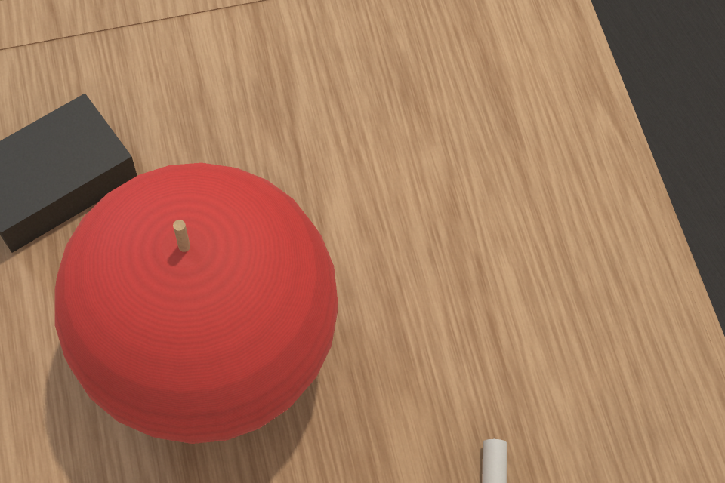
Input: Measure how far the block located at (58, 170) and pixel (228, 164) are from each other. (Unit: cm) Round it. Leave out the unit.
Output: 5
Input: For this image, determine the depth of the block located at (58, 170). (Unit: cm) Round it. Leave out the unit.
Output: 33
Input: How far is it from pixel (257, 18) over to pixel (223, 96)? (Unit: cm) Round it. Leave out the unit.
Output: 3
